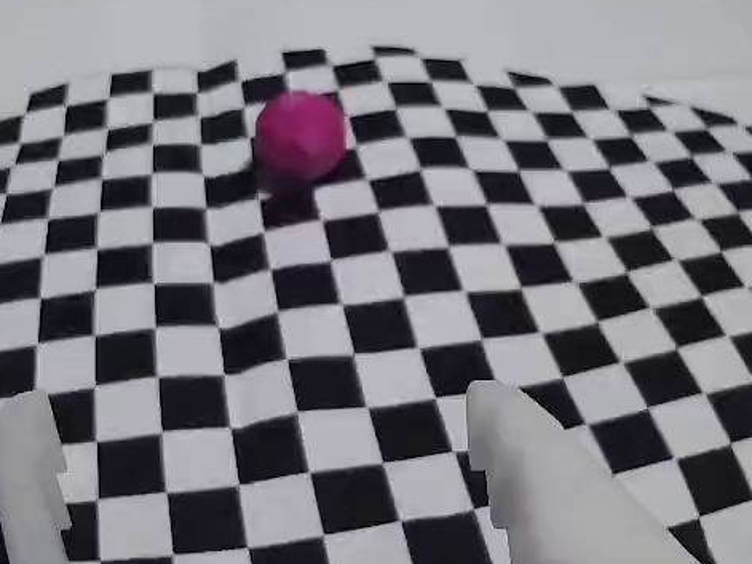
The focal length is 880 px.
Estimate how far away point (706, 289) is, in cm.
28.6
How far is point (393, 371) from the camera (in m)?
0.257
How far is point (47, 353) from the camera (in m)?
0.255
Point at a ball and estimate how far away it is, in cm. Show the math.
Location: (300, 128)
Opposite edges: (300, 91), (300, 181)
Size in pixels = 181 - 91 = 90 px
Actual size ≈ 3.2 cm
Depth = focal length × actual size / size in pixels = 880 × 3.2 / 90 = 31.3 cm
